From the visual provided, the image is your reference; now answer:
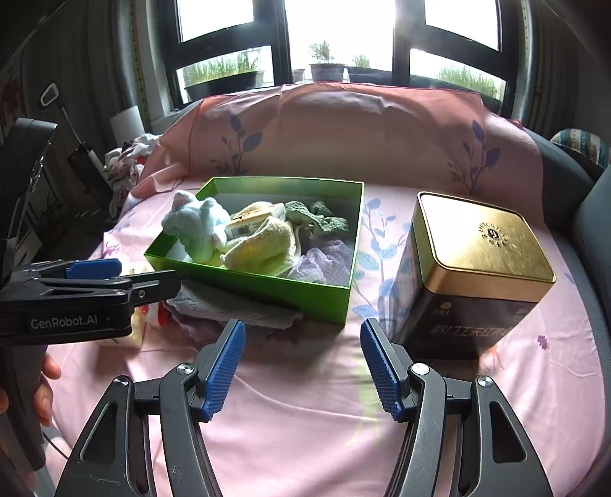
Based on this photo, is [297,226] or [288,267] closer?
[288,267]

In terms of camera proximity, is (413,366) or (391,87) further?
(391,87)

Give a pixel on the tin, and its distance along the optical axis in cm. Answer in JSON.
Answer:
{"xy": [470, 268], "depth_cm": 12.4}

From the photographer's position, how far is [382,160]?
0.48 meters

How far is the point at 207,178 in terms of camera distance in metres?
0.56

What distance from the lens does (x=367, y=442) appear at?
0.543ft

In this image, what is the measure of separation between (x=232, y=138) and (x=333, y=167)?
269 millimetres

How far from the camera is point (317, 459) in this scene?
15.8 cm

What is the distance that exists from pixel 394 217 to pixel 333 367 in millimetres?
282

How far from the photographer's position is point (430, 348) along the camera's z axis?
201mm

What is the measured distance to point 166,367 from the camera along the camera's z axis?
229mm

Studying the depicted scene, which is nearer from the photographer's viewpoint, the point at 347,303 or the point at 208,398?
the point at 208,398

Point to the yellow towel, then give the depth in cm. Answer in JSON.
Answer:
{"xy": [264, 249], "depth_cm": 25.0}

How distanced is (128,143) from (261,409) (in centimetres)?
83.7

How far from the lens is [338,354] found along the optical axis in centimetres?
23.7

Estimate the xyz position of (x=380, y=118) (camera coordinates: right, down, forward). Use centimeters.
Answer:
(17.2, -32.3, 44.3)

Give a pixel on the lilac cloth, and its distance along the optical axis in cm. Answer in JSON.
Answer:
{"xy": [325, 260], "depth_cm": 26.5}

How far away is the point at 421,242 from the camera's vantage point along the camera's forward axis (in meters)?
0.16

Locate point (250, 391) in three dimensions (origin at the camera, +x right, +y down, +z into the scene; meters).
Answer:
(-0.055, 0.134, 0.212)

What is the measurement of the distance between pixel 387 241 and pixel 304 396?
25.6 centimetres
